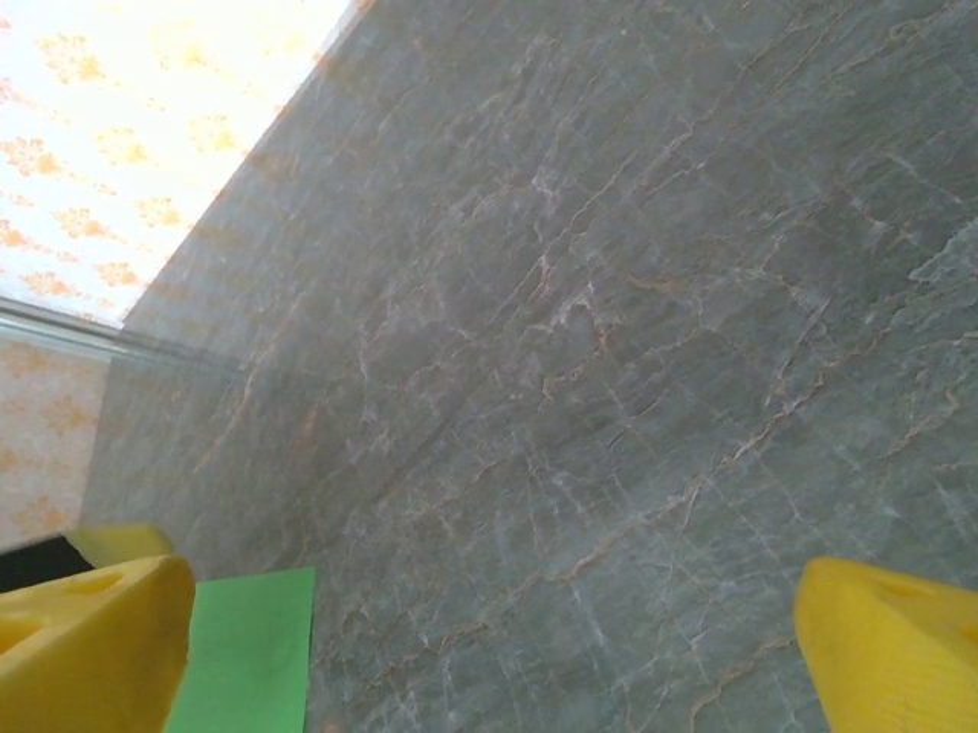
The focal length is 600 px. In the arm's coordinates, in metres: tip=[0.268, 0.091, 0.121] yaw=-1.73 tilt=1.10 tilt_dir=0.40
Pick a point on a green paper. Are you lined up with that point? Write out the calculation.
Green paper: at (246, 680)
Where the gripper would land if lowered vertically: (781, 595)
Offset right in the picture ≈ -0.314 m
Offset up in the picture ≈ -0.042 m
Picture right, in the arm's axes = (cos(yaw), sin(yaw)) = (cos(-1.73), sin(-1.73)) = (-0.159, -0.987)
Picture up, in the arm's axes = (-sin(yaw), cos(yaw)) = (0.987, -0.159)
Move = offset right · picture right + offset up · picture up = -0.314 · (-0.159, -0.987) + (-0.042) · (0.987, -0.159) = (0.008, 0.317) m
Target = tip + move = (0.268, 0.091) + (0.008, 0.317) = (0.276, 0.408) m
Distance to move = √(0.008² + 0.317²) = 0.317 m
Lined up (within 0.02 m)? 0.317 ≥ 0.02, so no
